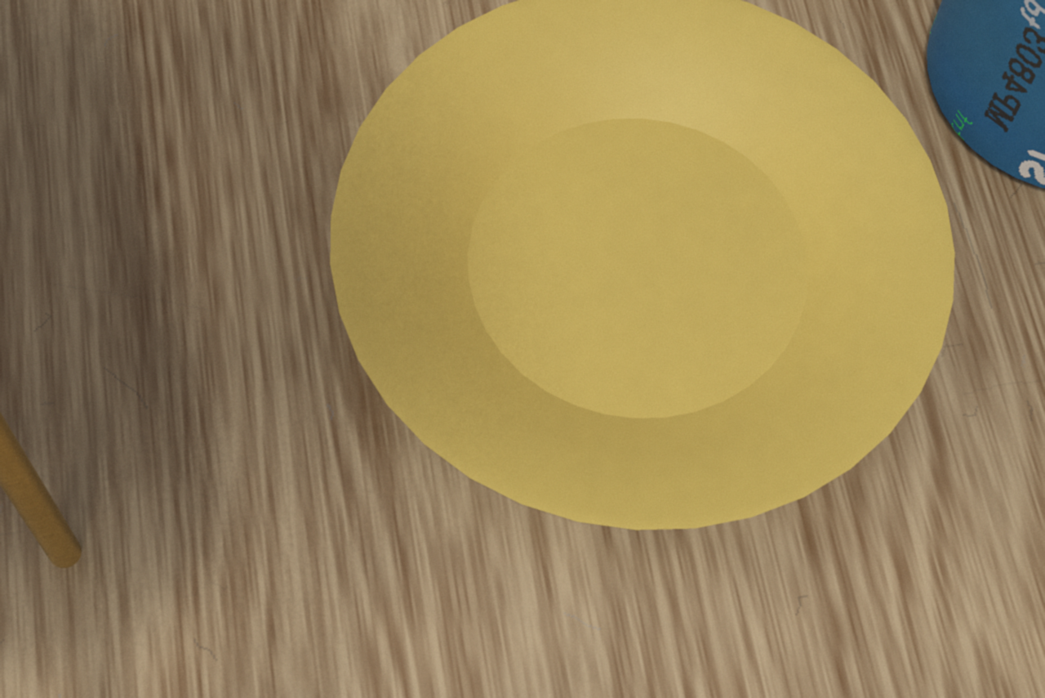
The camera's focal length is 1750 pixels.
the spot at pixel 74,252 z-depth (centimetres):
44.9
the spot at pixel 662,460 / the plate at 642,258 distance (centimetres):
5.9
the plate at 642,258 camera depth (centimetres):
44.8
